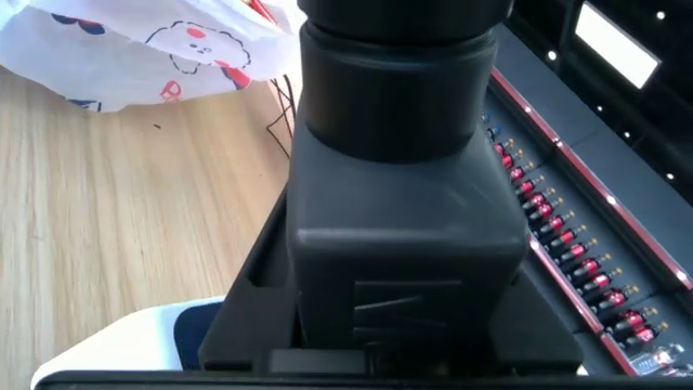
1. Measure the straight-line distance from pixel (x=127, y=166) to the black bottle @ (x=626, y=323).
around 71.2 inches
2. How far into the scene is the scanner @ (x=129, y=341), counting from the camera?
around 4.8 inches
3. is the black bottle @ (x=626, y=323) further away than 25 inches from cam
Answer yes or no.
yes
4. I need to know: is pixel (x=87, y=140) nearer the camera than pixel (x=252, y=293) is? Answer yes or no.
no
